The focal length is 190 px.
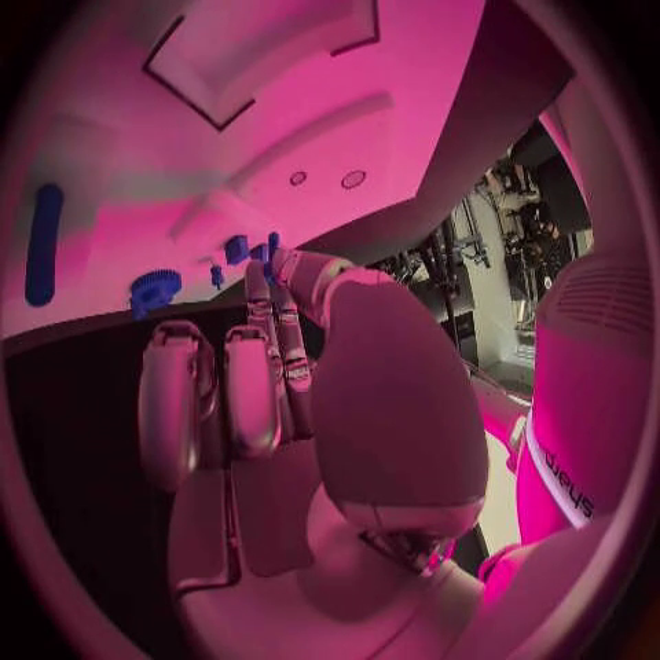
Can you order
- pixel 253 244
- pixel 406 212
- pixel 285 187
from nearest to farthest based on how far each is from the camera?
pixel 285 187
pixel 253 244
pixel 406 212

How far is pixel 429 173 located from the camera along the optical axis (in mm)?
164

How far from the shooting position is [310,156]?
9.8 cm

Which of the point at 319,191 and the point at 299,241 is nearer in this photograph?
the point at 319,191

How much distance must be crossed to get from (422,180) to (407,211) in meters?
0.087

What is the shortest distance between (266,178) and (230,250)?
0.074 m

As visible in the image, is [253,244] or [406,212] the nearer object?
[253,244]

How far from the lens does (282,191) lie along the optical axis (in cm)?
12.4

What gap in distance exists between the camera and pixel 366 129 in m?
0.088

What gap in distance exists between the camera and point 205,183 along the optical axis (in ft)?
0.284

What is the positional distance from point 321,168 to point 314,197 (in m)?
0.036

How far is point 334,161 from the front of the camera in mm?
110

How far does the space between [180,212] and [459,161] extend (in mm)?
274

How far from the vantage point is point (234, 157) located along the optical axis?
8.1 centimetres

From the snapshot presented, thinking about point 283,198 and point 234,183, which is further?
point 283,198

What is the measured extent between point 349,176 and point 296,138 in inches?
2.45

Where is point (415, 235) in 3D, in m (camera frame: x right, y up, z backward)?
(0.246, 0.205, -0.442)

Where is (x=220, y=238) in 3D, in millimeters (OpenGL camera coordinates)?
(-96, 67, -146)

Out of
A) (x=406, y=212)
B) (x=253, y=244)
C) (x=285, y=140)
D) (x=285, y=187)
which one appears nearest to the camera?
(x=285, y=140)

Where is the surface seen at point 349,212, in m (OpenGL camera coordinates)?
(0.030, 0.113, -0.205)

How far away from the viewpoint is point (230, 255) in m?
0.154

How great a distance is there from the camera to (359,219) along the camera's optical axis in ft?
0.778

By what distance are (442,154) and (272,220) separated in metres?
0.179
